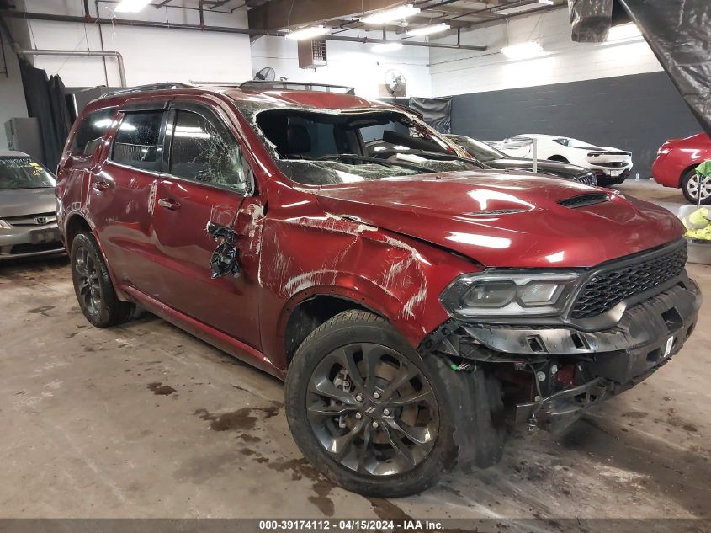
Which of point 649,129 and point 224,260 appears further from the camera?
point 649,129

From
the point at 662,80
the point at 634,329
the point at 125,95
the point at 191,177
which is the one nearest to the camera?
the point at 634,329

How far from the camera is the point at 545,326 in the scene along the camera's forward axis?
5.63 ft

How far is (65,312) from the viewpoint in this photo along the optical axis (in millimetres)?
4707

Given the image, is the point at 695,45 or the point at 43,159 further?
the point at 43,159

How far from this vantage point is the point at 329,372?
2191 millimetres

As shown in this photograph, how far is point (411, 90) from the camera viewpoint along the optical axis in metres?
20.2

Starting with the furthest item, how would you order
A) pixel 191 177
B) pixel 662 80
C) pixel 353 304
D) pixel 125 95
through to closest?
pixel 662 80
pixel 125 95
pixel 191 177
pixel 353 304

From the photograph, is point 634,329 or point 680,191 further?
point 680,191

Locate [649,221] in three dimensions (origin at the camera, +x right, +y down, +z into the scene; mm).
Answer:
(1190, -181, 2139)

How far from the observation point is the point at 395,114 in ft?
11.3

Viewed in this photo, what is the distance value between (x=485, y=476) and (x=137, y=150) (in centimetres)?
274

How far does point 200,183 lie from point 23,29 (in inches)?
443

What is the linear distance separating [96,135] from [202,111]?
1540 mm

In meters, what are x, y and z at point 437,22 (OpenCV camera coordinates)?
(2.71, -8.11, 17.55)

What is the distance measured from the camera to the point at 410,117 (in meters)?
3.57

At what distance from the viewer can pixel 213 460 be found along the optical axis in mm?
2459

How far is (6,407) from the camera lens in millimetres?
3006

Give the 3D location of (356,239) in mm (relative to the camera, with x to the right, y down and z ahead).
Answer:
(3, -103, 2020)

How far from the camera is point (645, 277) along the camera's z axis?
2.03 meters

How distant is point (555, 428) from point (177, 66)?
1319 centimetres

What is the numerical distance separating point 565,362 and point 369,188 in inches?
41.2

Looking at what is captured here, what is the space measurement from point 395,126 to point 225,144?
134cm
